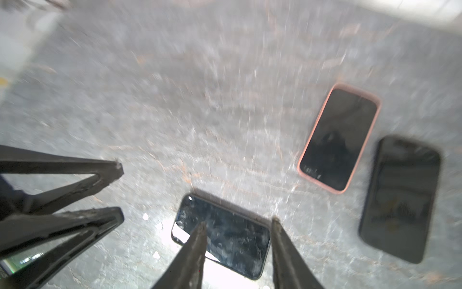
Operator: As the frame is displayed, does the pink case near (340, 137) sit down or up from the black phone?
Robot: up
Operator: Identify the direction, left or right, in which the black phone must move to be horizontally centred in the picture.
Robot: left
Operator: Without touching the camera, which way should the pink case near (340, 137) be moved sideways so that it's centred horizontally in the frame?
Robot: left
